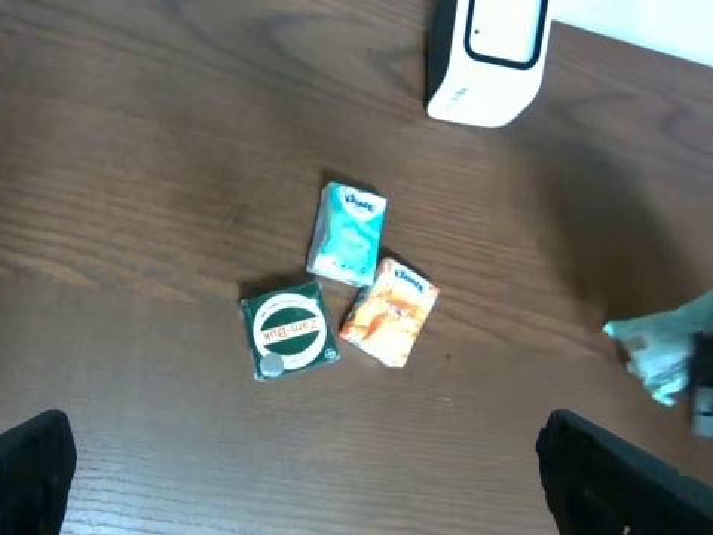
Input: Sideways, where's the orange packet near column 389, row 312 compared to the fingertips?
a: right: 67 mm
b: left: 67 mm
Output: a: right: 67 mm
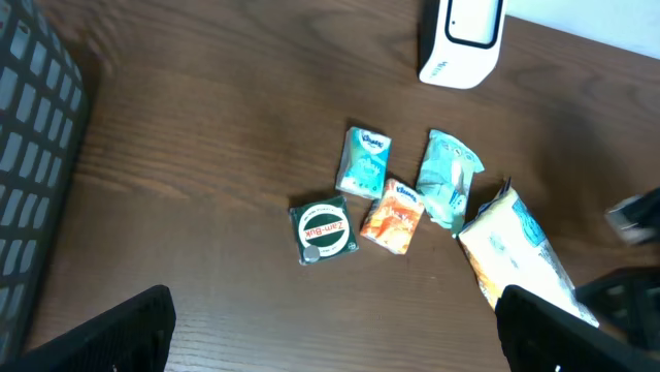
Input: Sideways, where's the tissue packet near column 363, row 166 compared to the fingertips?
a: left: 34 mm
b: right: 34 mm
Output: b: right: 34 mm
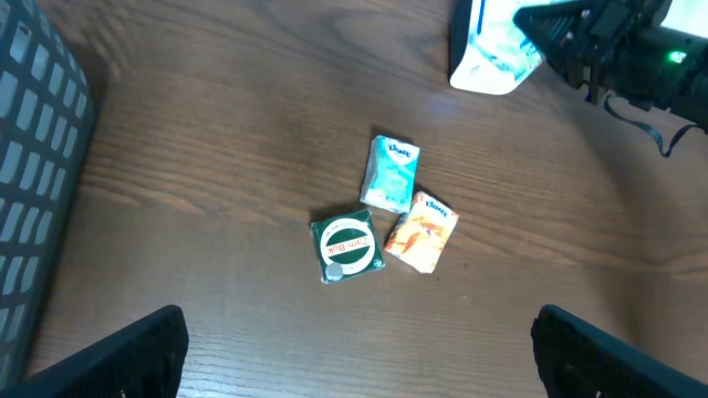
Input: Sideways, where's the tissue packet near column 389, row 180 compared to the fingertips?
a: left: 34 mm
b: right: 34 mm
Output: b: right: 34 mm
